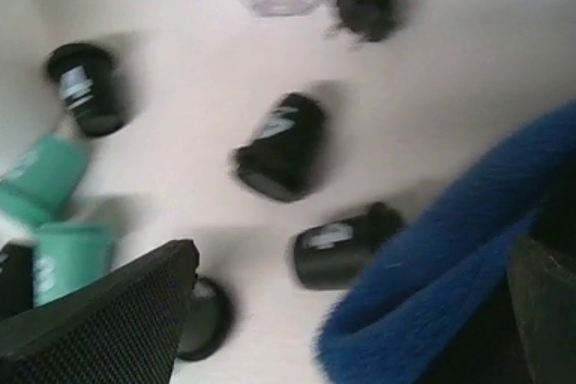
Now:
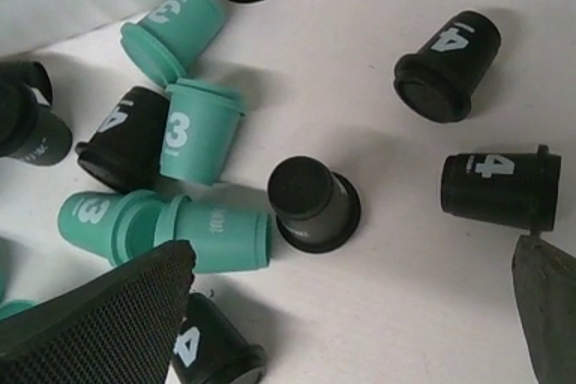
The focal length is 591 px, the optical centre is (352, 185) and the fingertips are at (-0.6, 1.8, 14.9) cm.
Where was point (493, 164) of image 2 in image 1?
[331, 234]
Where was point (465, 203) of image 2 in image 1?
[320, 276]
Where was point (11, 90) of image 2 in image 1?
out of view
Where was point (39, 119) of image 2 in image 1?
out of view
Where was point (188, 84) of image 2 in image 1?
[51, 228]
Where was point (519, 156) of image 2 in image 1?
[356, 219]
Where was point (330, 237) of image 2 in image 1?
[204, 343]
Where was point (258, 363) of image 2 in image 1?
out of view
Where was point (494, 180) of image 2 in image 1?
[338, 248]
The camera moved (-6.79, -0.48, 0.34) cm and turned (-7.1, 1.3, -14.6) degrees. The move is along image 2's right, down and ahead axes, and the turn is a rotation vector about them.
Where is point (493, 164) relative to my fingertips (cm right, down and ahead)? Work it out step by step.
Same point in image 1: (331, 234)
Lens distortion: small
Without the rotation = (331, 234) rotated by (7.1, -1.3, 14.6) degrees = (315, 153)
Disparity in x = 315 - 493 = -178 px
Pixels from centre = 315 - 352 = -37 px
Depth = (focal length * move right - pixels from centre * move ahead) / disparity = (591 * (-6.79) - (-37) * 0.34) / (-178) = (-4012.89 - (-12.58)) / (-178) = -4000.31 / (-178) = 22.5 cm
Right of the camera = (x - centre x) * depth / focal length = (493 - 352) * 22.5 / 591 = 5.4 cm
Down from the camera = (y - centre y) * depth / focal length = (164 - 185) * 22.5 / 591 = -0.8 cm
Offset = (right, down, depth) - fingertips = (5.4, -0.8, 22.5) - (-0.6, 1.8, 14.9) = (6.0, -2.6, 7.6) cm
Between the fingers? no
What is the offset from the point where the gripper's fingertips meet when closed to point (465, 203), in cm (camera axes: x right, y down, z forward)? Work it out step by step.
Same point in image 1: (320, 276)
Lens distortion: small
Without the rotation = (320, 276) rotated by (7.1, -1.3, 14.6) degrees = (295, 190)
Disparity in x = 295 - 465 = -170 px
Pixels from centre = 295 - 352 = -57 px
Depth = (focal length * move right - pixels from centre * move ahead) / disparity = (591 * (-6.79) - (-57) * 0.34) / (-170) = (-4012.89 - (-19.38)) / (-170) = -3993.51 / (-170) = 23.5 cm
Right of the camera = (x - centre x) * depth / focal length = (465 - 352) * 23.5 / 591 = 4.5 cm
Down from the camera = (y - centre y) * depth / focal length = (203 - 185) * 23.5 / 591 = 0.7 cm
Offset = (right, down, depth) - fingertips = (4.5, 0.7, 23.5) - (-0.6, 1.8, 14.9) = (5.1, -1.1, 8.6) cm
Between the fingers? no
